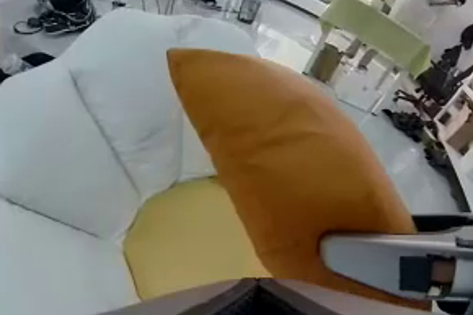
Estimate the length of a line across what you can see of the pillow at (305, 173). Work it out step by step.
Physical span ~ 11.7 cm
Edge pixels: (237, 209), (365, 143)
Span in the image = sqrt((365 - 237)**2 + (209 - 143)**2) = 144 px
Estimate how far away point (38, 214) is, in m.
0.300
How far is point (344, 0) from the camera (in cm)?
164.3
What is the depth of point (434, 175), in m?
1.787
